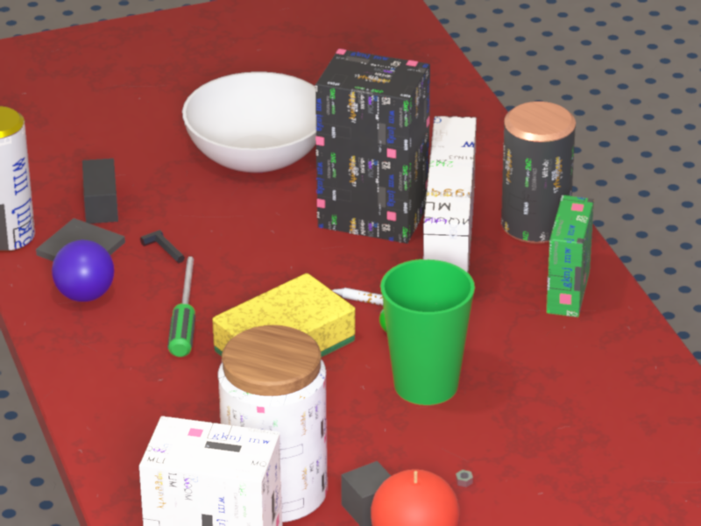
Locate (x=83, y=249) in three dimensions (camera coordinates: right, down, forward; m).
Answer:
(-0.242, -0.012, 2.340)

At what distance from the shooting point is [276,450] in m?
1.970

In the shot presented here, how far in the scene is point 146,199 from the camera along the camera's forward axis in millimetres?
2506

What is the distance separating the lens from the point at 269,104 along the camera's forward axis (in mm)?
2604

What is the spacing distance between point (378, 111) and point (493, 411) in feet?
1.030

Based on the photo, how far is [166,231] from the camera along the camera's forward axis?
2462mm

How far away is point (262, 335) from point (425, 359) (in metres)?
0.186

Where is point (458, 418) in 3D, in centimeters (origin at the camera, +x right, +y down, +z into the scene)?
(9.4, 13.4, 222.7)

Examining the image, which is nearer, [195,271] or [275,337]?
[275,337]

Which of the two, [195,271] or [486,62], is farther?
[486,62]

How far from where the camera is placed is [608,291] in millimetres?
2377

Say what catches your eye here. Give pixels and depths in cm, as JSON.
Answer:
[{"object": "ball", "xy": [82, 271], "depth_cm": 233.2}, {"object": "box", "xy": [570, 256], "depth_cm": 230.8}]

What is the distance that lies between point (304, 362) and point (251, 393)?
0.162 ft

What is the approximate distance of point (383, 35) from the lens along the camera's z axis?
2.758m

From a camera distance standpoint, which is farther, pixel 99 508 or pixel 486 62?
pixel 486 62

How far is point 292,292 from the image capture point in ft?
7.597

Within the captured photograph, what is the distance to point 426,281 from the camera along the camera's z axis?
7.360 ft

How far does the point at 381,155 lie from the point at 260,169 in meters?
0.168
